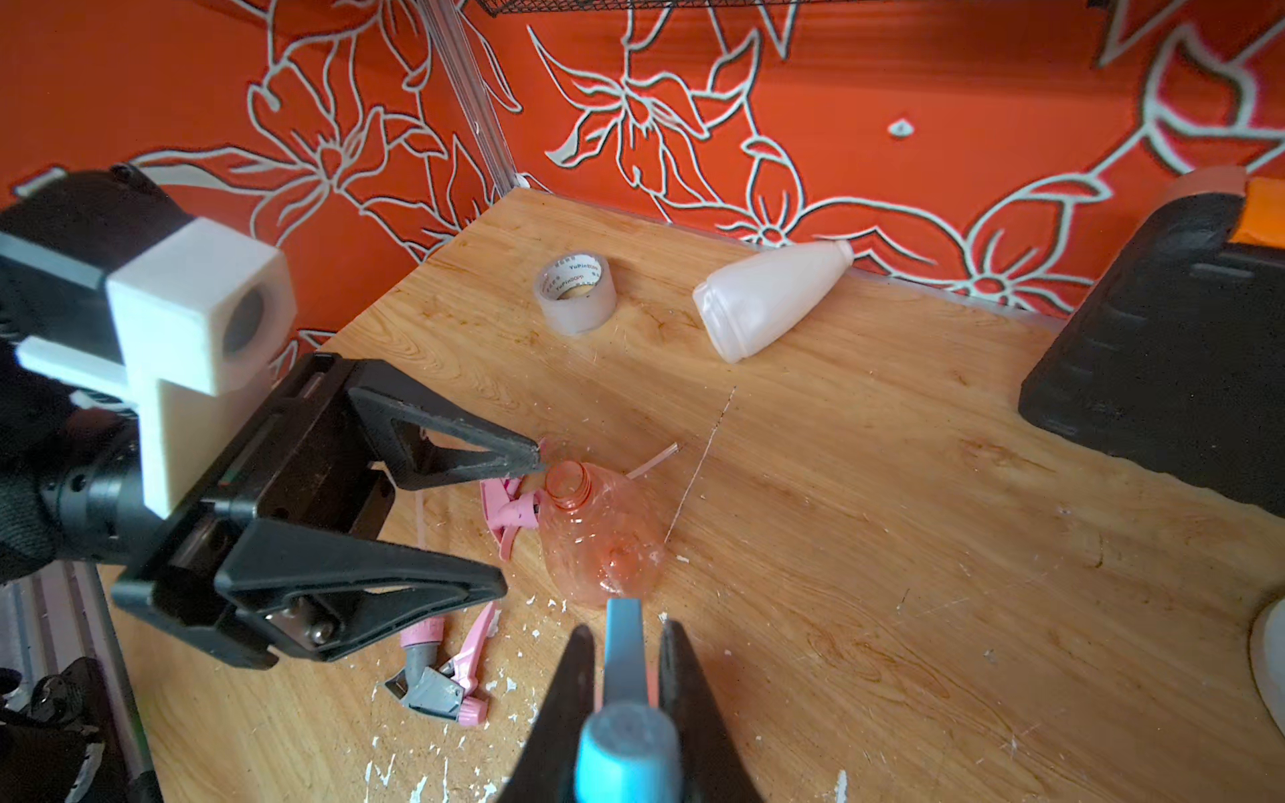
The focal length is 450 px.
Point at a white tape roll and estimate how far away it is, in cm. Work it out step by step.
Position in the image: (577, 310)
Endpoints: (541, 307), (612, 279)
Apparent size = √((612 − 541)² + (307 − 279)²) = 76 px
True size ≈ 8.7 cm
Distance from the camera = focal length × true size / apparent size = 450 × 8.7 / 76 = 51.5 cm
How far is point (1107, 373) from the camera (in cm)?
28.5
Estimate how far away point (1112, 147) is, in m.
0.343
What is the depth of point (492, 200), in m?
0.837
